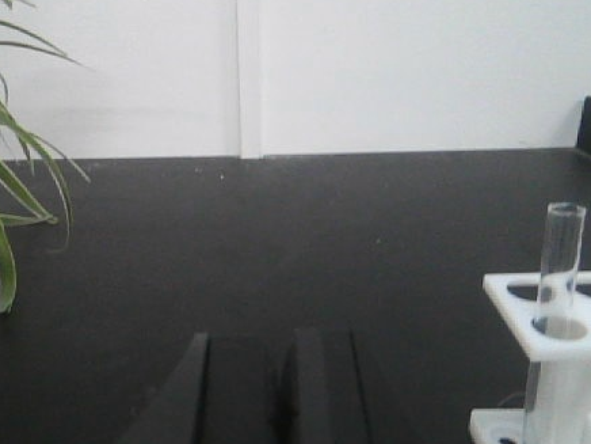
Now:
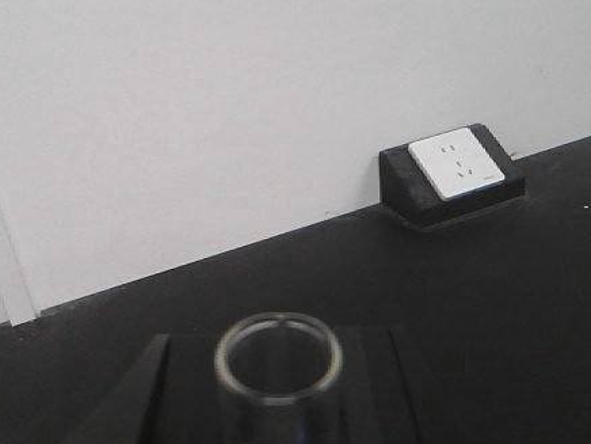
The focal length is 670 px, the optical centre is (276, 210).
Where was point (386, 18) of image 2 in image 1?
out of view
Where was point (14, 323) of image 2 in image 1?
[243, 157]
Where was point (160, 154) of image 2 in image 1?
[391, 47]
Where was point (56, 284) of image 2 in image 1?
[281, 136]
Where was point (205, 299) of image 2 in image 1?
[399, 171]
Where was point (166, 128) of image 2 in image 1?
[402, 25]
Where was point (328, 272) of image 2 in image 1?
[513, 176]
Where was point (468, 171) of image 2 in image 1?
out of view
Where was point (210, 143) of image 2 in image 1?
[435, 48]
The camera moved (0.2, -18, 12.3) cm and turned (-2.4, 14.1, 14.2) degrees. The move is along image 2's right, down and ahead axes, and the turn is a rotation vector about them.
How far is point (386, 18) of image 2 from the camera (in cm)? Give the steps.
In image 1: out of view, so can't triangulate
Depth ≈ 74.7 cm
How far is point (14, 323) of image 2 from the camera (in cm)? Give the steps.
In image 1: (243, 157)
Lens distortion: small
With the camera's turn undone = (243, 157) rotated by (2.4, -14.1, -14.2) degrees = (57, 157)
Disparity in y = 157 − 323 = -166 px
Pixels from centre = 157 − 210 = -53 px
Depth = (focal length × move down − pixels from centre × move ahead) ÷ disparity = (670 × (-18) − (-53) × 12.3) ÷ (-166) = (-12060 − (-651.9)) ÷ (-166) = -11408.1 ÷ (-166) = 68.7 cm
